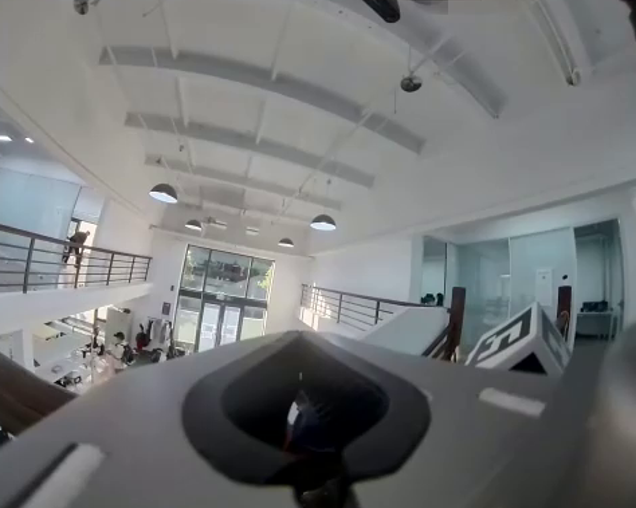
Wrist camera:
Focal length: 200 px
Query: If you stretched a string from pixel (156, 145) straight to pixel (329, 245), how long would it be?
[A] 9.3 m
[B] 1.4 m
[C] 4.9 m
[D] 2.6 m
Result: [C]
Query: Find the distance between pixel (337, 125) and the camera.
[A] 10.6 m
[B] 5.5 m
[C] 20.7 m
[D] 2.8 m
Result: [D]
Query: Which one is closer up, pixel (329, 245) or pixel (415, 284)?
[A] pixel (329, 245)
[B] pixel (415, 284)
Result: [B]
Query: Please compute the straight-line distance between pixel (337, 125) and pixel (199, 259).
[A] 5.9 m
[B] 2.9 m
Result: [A]
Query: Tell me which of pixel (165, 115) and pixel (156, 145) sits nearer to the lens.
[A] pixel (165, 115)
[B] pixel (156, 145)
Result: [A]
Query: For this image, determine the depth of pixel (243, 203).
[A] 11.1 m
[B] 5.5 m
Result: [B]
